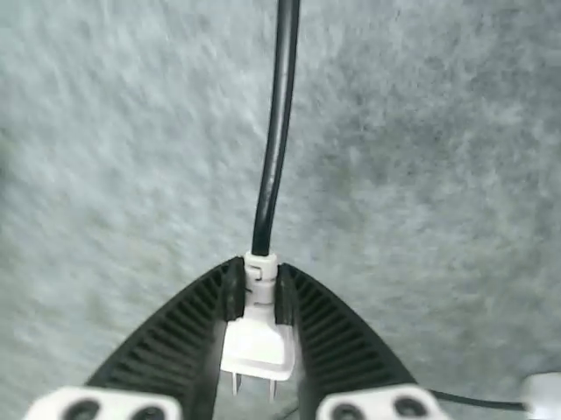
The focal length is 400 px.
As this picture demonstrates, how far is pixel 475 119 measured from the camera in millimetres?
166

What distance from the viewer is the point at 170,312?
10.0 centimetres

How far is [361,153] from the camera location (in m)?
0.171

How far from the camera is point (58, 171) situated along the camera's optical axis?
0.179 m

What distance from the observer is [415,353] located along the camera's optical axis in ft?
0.661

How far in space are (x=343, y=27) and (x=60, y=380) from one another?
21.7 centimetres

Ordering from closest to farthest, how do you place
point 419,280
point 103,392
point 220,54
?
point 103,392 → point 220,54 → point 419,280

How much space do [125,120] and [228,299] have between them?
0.102 m

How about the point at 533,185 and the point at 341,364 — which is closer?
the point at 341,364

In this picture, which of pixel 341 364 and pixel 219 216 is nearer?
pixel 341 364

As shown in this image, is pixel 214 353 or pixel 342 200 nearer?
pixel 214 353

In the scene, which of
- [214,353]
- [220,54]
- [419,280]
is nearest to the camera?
[214,353]

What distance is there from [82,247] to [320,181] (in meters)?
0.115

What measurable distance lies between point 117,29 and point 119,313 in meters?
0.131

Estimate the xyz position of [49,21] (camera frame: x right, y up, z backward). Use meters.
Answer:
(-0.094, 0.076, -0.164)

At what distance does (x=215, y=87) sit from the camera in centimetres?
16.6

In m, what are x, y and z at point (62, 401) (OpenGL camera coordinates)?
(-0.038, -0.035, -0.071)

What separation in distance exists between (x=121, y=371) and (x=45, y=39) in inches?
5.84

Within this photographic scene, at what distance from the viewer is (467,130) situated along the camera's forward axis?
168 millimetres

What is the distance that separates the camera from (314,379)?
0.275 ft

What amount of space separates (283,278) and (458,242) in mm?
101

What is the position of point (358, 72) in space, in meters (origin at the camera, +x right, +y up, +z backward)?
(0.033, 0.055, -0.162)

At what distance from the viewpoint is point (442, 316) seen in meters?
0.194
